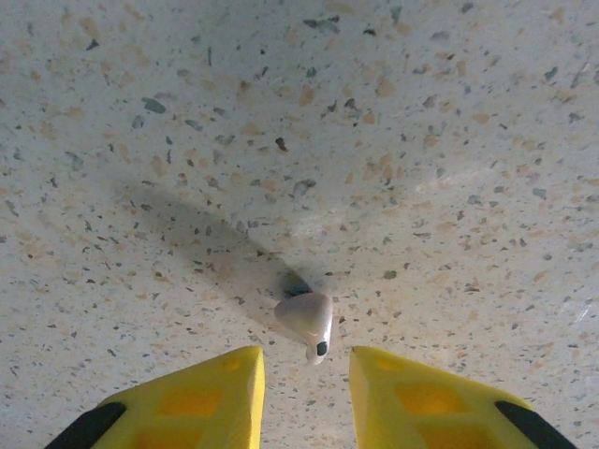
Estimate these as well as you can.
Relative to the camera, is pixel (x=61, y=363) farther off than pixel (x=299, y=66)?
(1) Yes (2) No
1
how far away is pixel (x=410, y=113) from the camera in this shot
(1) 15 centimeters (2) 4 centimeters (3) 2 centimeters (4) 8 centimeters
4
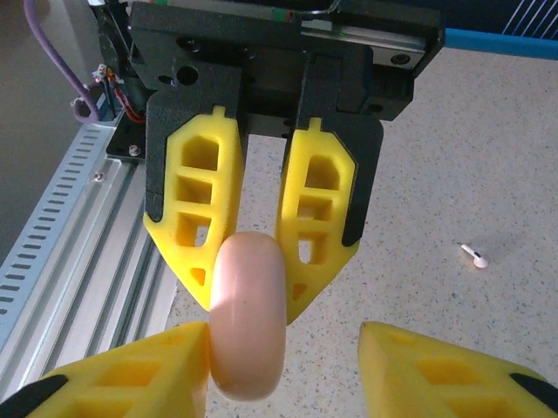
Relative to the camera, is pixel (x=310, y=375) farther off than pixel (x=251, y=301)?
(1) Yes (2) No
1
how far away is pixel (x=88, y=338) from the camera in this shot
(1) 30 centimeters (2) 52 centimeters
1
